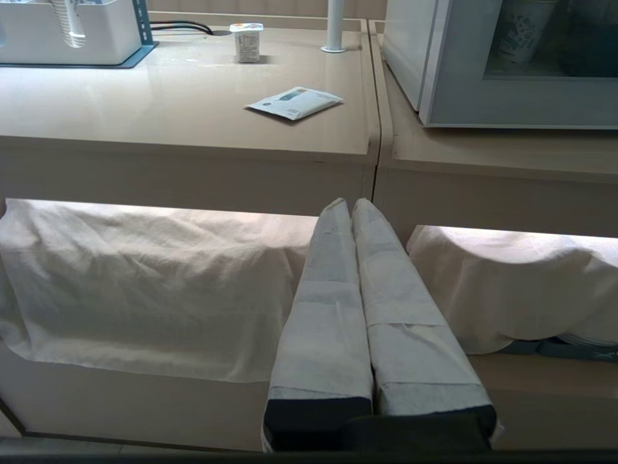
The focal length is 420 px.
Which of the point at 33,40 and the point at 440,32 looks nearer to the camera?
the point at 440,32

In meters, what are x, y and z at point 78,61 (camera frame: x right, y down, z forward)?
(-0.425, -0.314, 0.773)

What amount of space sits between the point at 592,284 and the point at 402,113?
48.6 cm

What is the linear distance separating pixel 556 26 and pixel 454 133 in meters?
0.251

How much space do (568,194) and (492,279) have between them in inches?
10.97

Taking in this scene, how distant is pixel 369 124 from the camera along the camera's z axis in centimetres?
52.7

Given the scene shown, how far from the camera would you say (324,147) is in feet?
1.737

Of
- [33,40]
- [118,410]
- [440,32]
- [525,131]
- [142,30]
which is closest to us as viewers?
[440,32]

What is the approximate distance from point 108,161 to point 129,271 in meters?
0.351

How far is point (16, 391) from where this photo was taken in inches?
37.90

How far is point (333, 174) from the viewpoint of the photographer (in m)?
0.540

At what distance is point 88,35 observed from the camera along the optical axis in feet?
2.452

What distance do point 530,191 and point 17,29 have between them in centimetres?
88.0

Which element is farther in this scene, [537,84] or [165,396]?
[165,396]

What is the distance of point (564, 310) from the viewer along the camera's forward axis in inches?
30.91

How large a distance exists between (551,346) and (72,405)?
1.083 m

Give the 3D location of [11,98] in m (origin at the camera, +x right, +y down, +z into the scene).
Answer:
(-0.457, -0.204, 0.645)

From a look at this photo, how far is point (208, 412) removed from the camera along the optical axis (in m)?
0.930

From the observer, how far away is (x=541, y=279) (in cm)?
76.3

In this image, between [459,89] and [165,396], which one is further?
[165,396]

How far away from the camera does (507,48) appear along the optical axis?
0.655m

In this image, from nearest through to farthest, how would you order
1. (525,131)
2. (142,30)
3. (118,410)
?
(525,131) → (142,30) → (118,410)

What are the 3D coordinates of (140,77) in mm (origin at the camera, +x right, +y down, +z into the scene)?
(-295, -271, 737)
